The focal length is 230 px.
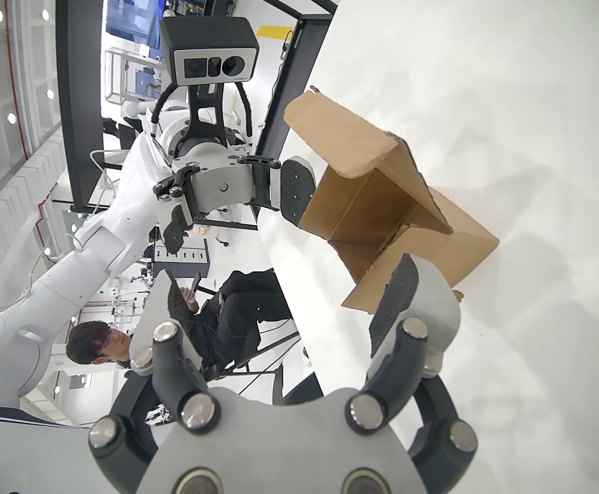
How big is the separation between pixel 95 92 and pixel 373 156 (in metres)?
1.080

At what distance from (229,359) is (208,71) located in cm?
115.8

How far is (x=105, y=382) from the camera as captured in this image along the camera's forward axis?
3997mm

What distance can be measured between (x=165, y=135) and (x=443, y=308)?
30.0 centimetres

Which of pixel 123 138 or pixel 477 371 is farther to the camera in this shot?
pixel 123 138

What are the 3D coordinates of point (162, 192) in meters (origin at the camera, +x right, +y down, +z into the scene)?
(-0.112, -0.044, 0.191)

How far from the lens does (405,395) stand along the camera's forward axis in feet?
0.201

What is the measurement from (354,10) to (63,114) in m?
0.734

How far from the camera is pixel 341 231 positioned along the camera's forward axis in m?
0.214

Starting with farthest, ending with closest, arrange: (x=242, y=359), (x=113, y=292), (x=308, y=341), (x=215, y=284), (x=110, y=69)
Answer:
1. (x=113, y=292)
2. (x=110, y=69)
3. (x=215, y=284)
4. (x=242, y=359)
5. (x=308, y=341)

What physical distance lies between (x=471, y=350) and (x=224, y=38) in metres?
0.308

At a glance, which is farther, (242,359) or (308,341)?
(242,359)

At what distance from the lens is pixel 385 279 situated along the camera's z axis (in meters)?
0.144

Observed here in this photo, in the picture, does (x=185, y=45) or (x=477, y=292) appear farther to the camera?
(x=477, y=292)

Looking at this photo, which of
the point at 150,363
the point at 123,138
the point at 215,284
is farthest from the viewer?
the point at 215,284

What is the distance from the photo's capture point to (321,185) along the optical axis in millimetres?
179

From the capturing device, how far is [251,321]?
0.980 m

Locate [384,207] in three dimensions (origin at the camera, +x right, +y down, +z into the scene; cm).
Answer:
(8.3, -3.4, 20.2)

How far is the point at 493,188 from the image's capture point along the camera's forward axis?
0.559ft

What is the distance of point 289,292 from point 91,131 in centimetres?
89.9

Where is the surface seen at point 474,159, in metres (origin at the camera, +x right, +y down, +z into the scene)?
(0.156, -0.073, 0.183)

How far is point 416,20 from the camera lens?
0.750ft

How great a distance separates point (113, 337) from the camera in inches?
37.99
